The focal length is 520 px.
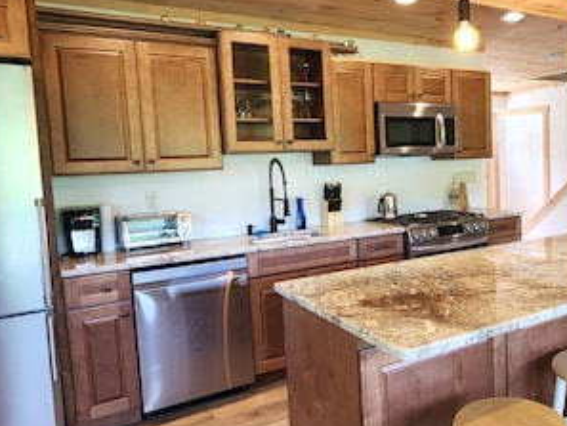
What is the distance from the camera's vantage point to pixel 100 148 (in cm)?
324

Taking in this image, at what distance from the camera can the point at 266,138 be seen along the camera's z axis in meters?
3.60

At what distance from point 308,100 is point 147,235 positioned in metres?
1.41

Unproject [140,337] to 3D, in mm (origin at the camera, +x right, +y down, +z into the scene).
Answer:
(-701, 650, 2989)

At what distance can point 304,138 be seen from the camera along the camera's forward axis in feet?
12.3

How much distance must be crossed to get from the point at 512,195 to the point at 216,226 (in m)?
5.07

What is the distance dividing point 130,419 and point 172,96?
72.4 inches

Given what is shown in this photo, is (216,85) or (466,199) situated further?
(466,199)

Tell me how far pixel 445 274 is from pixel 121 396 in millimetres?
1916

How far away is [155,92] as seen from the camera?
10.9 feet

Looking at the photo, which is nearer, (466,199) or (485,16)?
(485,16)

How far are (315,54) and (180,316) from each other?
77.3 inches

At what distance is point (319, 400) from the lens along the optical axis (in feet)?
5.91

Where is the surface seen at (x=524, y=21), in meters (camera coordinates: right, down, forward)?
(1.75, -1.40, 3.45)

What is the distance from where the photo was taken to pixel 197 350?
310cm

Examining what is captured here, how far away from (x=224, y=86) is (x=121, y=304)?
4.70ft

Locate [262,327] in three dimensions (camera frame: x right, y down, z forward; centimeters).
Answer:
(-9, 69, 323)

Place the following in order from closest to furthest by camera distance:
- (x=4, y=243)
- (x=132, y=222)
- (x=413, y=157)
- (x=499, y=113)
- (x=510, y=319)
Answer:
(x=510, y=319) → (x=4, y=243) → (x=132, y=222) → (x=413, y=157) → (x=499, y=113)

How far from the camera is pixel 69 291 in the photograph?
2874 millimetres

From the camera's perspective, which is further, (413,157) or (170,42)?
(413,157)

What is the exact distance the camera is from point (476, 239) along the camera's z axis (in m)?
3.77

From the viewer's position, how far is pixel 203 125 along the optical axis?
11.3ft

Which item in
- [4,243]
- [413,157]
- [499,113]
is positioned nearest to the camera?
[4,243]
